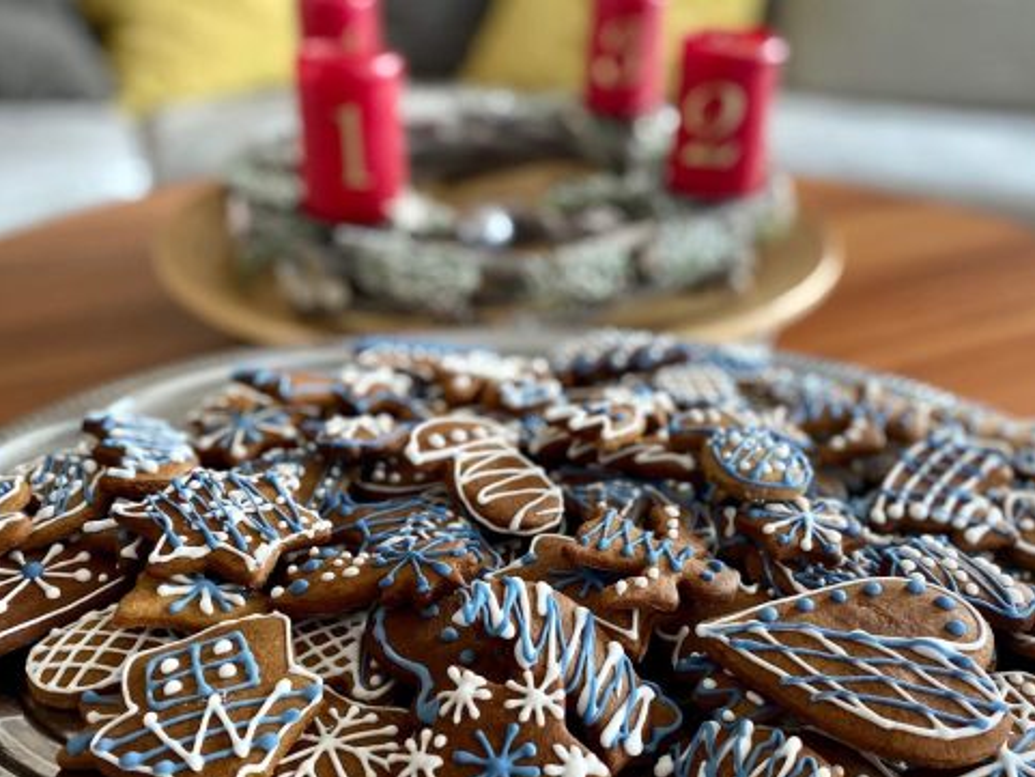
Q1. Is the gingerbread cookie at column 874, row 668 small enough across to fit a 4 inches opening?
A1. yes

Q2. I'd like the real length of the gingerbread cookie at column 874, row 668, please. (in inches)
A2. 3.3 inches

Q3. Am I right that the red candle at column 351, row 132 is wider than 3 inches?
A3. no

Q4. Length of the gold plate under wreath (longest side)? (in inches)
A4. 12.0 inches

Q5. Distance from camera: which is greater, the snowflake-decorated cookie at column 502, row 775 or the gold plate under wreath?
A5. the gold plate under wreath

